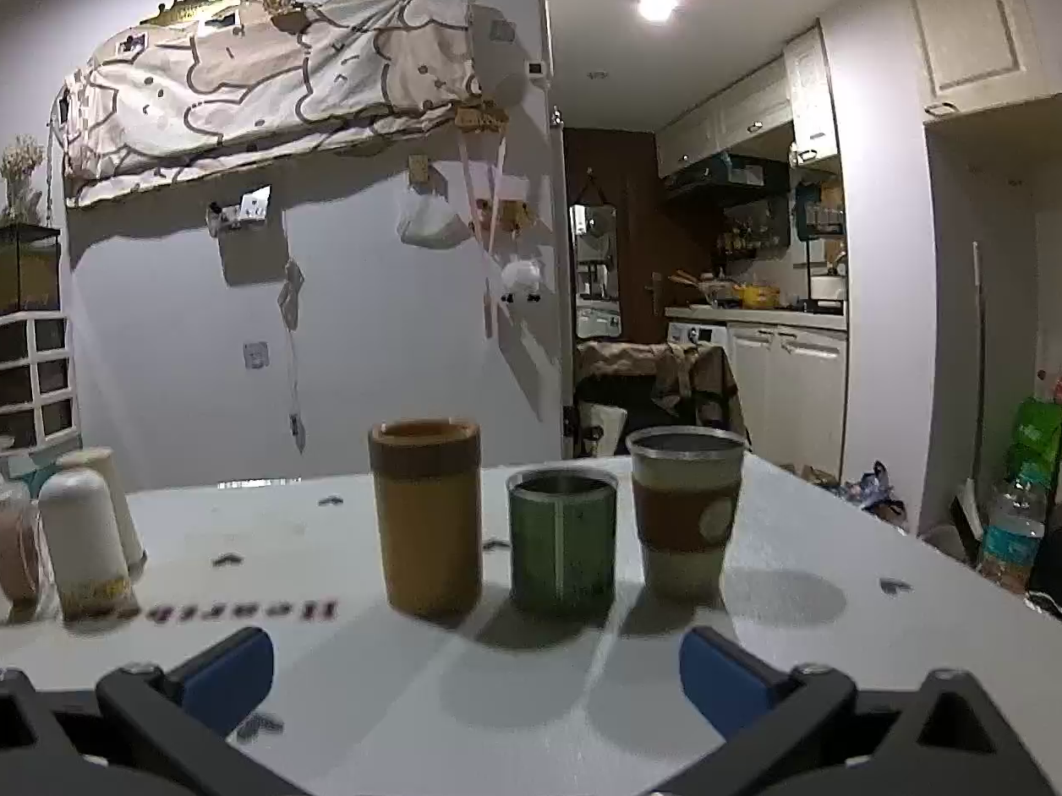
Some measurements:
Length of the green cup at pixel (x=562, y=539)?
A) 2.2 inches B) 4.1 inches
B
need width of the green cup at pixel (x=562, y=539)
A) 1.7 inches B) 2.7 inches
B
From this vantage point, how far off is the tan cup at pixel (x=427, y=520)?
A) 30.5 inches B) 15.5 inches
B
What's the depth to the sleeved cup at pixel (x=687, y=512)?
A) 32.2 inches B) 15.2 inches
B
